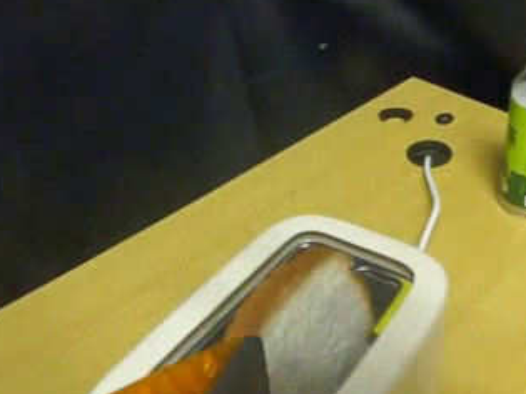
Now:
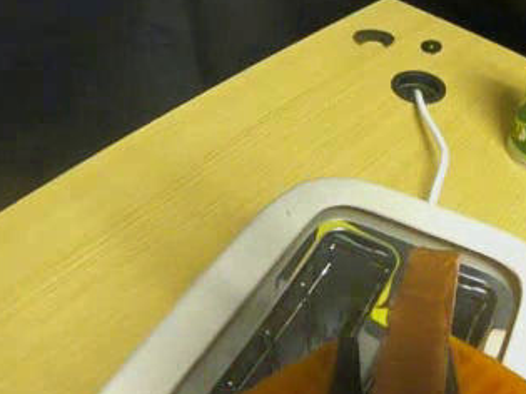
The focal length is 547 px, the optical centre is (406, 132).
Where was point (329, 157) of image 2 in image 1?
[349, 211]
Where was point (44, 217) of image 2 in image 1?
[126, 259]
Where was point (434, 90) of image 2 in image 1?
[443, 156]
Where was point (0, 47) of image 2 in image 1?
[89, 130]
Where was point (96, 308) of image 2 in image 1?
[161, 321]
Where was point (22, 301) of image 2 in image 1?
[106, 317]
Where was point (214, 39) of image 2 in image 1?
[274, 118]
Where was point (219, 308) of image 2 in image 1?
[218, 286]
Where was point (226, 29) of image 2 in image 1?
[283, 110]
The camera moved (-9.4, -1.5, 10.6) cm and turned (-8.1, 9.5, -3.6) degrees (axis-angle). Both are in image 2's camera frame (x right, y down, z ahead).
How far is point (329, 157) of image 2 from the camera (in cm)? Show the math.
Match in image 1: (349, 211)
Lens distortion: too large to triangulate
Depth by eye ≈ 46.0 cm
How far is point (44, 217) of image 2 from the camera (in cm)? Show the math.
Match in image 1: (126, 259)
Lens distortion: too large to triangulate
Depth by eye ≈ 35.7 cm
